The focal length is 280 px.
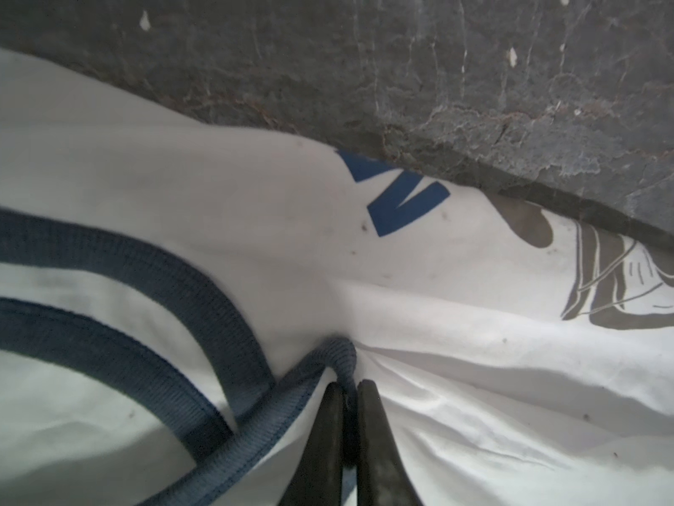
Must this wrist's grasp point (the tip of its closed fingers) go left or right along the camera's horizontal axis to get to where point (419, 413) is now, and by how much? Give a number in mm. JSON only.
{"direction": "right", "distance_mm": 28}

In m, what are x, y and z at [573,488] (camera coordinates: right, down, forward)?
(0.107, 0.100, 0.125)

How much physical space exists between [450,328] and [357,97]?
8.6 cm

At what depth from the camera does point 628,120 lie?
0.360ft

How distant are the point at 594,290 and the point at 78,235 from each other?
0.617 ft

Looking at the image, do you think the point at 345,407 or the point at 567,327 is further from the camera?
the point at 567,327

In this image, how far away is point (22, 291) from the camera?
0.09 m

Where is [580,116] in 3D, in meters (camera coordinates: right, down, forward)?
(0.097, -0.051, 0.106)

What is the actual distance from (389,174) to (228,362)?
0.08 meters

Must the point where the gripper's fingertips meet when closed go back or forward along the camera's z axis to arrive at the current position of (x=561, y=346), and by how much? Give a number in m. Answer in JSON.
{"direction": "forward", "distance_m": 0.019}

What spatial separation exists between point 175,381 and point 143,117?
0.08 metres

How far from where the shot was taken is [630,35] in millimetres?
103

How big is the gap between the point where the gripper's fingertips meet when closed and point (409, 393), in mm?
28

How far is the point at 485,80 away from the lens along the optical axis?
9.7cm

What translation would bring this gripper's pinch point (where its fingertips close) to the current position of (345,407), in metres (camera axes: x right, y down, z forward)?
(-0.002, -0.004, -0.008)

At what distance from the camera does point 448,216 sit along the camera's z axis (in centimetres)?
10.4

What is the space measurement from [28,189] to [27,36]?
0.04 m

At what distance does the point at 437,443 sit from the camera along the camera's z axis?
0.377 ft

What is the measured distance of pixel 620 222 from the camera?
11.7 centimetres

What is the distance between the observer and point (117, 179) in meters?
0.09

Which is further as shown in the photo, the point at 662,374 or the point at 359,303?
the point at 662,374

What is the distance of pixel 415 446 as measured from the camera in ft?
0.37

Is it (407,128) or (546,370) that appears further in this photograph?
(546,370)

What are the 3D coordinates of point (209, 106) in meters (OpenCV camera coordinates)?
(-0.038, -0.042, 0.087)

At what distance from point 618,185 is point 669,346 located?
75 mm
